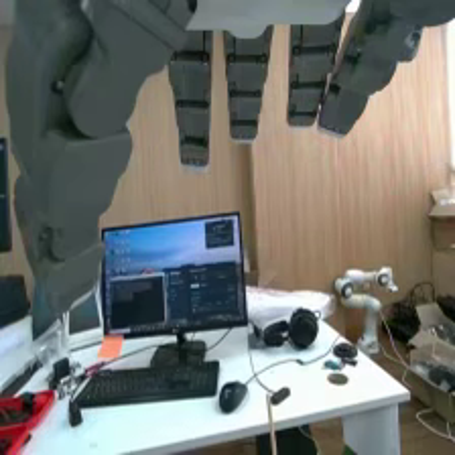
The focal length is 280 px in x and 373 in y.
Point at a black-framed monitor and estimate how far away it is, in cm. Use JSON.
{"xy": [179, 277], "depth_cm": 106.9}
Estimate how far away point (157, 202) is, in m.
2.621
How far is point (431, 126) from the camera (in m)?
2.934
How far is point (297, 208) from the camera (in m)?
2.701
